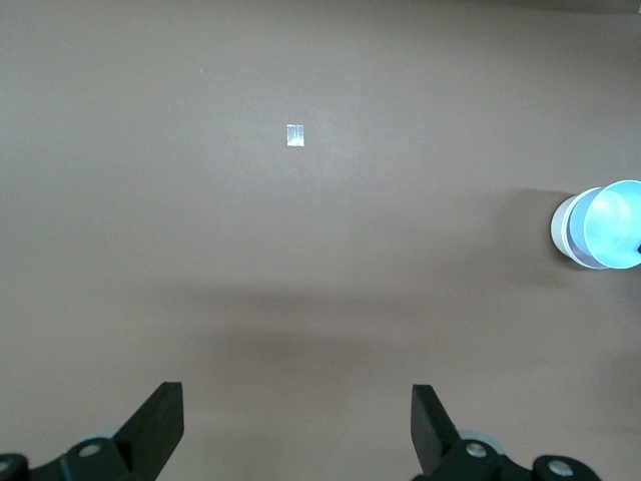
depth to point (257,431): 61cm
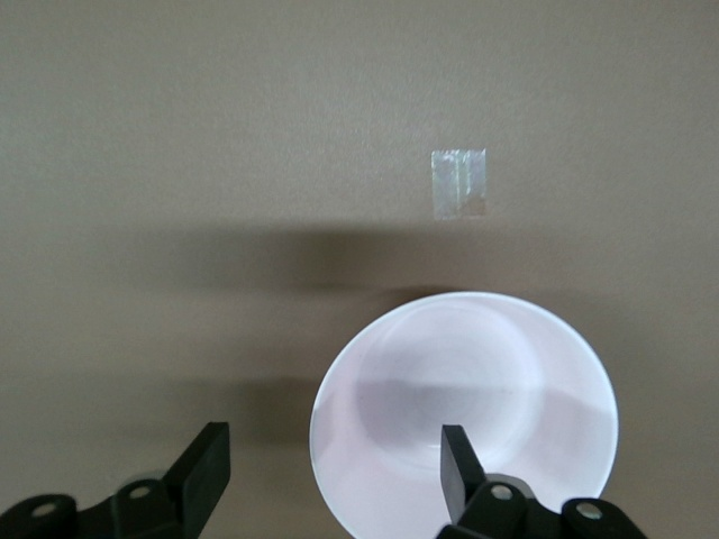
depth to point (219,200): 20cm
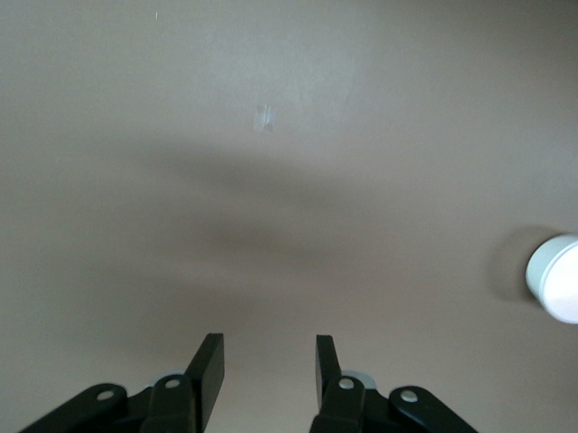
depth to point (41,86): 40cm
